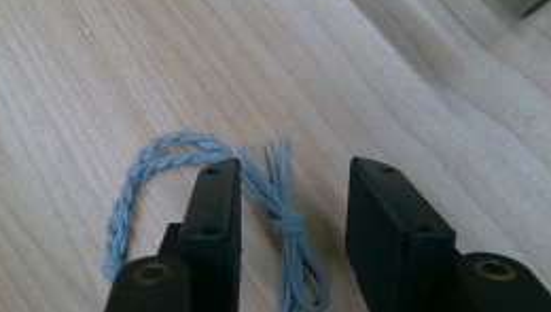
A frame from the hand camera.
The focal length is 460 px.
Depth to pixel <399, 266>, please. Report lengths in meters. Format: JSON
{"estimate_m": 0.073}
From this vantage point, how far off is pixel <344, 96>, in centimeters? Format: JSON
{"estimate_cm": 12.2}
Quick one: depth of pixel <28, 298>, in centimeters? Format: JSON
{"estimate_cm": 11.8}
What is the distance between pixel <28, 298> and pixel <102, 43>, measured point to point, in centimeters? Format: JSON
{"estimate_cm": 7.1}
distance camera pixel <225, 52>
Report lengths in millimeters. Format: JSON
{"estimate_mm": 124}
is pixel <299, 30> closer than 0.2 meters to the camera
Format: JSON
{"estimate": true}
